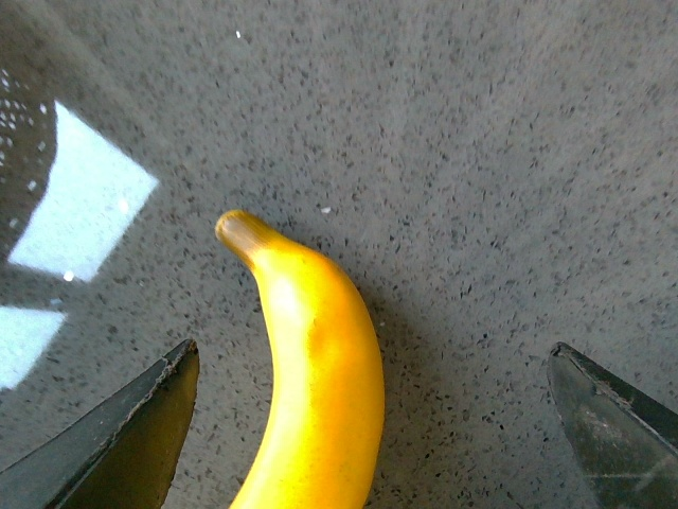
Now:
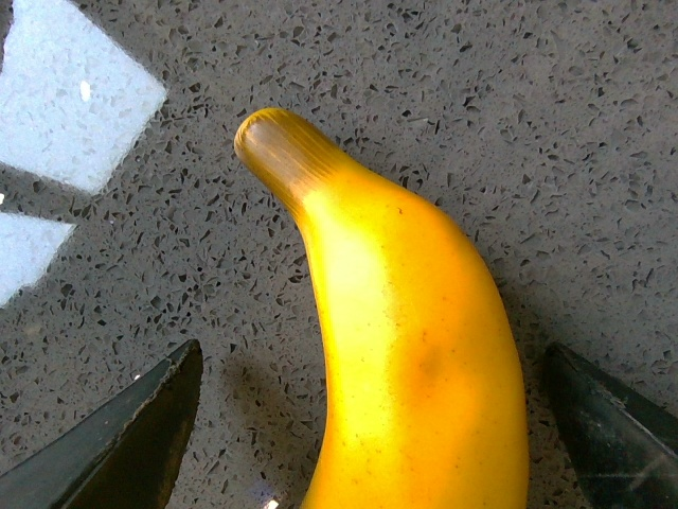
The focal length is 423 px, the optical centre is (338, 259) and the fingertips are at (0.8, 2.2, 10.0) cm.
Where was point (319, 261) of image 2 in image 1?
[263, 292]
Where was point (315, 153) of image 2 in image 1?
[259, 233]
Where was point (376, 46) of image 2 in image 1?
[298, 167]
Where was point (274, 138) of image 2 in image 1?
[237, 227]
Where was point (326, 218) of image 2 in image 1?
[266, 268]
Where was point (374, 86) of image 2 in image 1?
[298, 191]
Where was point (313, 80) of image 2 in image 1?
[261, 190]
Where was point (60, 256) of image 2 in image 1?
[108, 308]
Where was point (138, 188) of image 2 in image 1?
[157, 262]
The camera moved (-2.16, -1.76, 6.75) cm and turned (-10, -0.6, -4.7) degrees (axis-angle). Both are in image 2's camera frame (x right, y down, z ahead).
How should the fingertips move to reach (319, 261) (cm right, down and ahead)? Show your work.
In image 1: (263, 292)
Lens distortion: small
Without the rotation = (263, 292) rotated by (10, 0.6, 4.7) degrees = (268, 212)
Disparity in x = 268 - 319 = -51 px
Pixels from centre = 268 - 338 = -70 px
Depth = (focal length * move right - pixels from centre * move ahead) / disparity = (423 * (-2.16) - (-70) * 6.75) / (-51) = (-913.68 - (-472.5)) / (-51) = -441.18 / (-51) = 8.7 cm
Right of the camera = (x - centre x) * depth / focal length = (319 - 338) * 8.7 / 423 = -0.4 cm
Down from the camera = (y - centre y) * depth / focal length = (261 - 259) * 8.7 / 423 = 0.0 cm
Offset = (right, down, depth) - fingertips = (-0.4, 0.0, 8.7) - (0.8, 2.2, 10.0) = (-1.2, -2.2, -1.3) cm
Between the fingers? no
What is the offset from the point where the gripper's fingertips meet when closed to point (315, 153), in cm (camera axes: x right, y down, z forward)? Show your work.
In image 1: (259, 233)
Lens distortion: small
Without the rotation = (259, 233) rotated by (10, 0.6, 4.7) degrees = (267, 151)
Disparity in x = 267 - 315 = -48 px
Pixels from centre = 267 - 338 = -71 px
Depth = (focal length * move right - pixels from centre * move ahead) / disparity = (423 * (-2.16) - (-71) * 6.75) / (-48) = (-913.68 - (-479.25)) / (-48) = -434.43 / (-48) = 9.1 cm
Right of the camera = (x - centre x) * depth / focal length = (315 - 338) * 9.1 / 423 = -0.5 cm
Down from the camera = (y - centre y) * depth / focal length = (153 - 259) * 9.1 / 423 = -2.3 cm
Offset = (right, down, depth) - fingertips = (-0.5, -2.3, 9.1) - (0.8, 2.2, 10.0) = (-1.3, -4.5, -0.9) cm
Between the fingers? no
